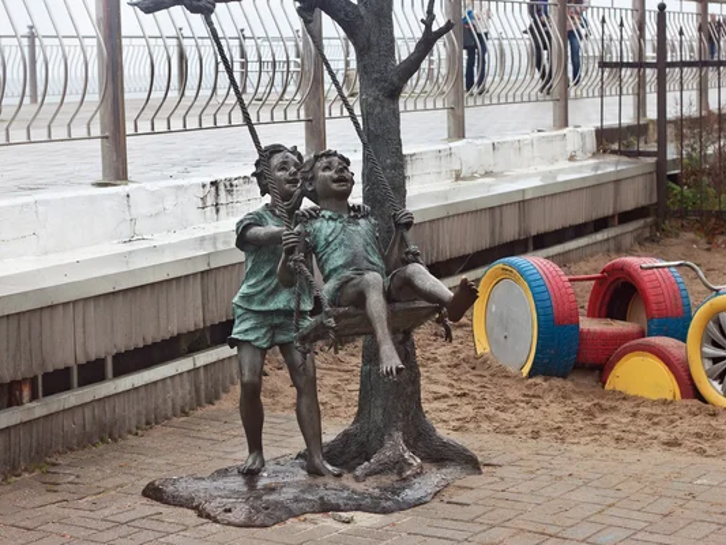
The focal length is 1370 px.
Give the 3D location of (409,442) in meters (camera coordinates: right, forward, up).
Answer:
(0.21, 6.32, -0.78)

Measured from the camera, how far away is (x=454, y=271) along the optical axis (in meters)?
10.8

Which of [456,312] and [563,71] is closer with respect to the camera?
[456,312]

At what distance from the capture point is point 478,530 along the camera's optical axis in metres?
5.38

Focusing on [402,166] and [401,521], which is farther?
[402,166]

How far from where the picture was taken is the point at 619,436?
23.4 feet

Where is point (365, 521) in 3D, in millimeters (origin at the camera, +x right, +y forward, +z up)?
(11, 5528, -1006)

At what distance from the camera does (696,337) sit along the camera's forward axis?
25.2 ft

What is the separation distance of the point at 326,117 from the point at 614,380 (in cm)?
315

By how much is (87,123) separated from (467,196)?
3534mm

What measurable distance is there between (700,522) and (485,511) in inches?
33.9

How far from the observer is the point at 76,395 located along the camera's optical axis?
6.71 m

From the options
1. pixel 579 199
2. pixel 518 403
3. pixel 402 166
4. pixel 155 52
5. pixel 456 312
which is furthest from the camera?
pixel 579 199

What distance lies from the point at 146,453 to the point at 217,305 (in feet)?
3.84

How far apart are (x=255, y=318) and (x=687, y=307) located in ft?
12.4

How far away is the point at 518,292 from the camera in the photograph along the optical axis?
8.59 metres

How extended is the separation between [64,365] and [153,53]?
2654 mm

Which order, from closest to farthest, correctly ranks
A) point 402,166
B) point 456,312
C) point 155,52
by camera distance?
point 456,312, point 402,166, point 155,52

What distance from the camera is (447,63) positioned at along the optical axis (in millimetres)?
11881

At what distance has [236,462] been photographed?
6.54m

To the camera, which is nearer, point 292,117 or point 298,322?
point 298,322

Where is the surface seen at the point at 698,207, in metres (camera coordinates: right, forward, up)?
(3.38, 13.81, 0.65)

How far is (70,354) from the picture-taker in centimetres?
654
